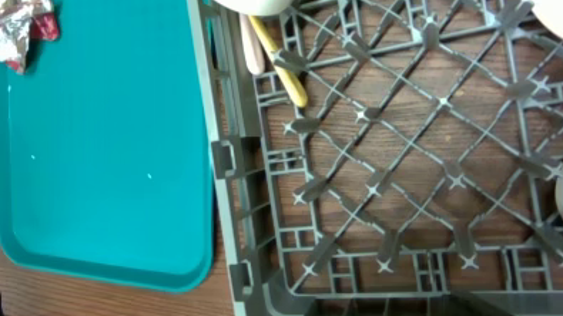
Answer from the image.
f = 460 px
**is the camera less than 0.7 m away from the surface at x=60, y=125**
yes

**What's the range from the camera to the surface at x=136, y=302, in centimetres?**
50.0 cm.

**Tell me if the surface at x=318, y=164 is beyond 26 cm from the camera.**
yes

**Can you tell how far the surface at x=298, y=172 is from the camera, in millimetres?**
426 mm or so.

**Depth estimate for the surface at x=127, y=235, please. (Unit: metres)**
About 0.496 m from the camera.

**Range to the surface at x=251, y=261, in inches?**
The surface at x=251, y=261 sits about 14.8 in away.

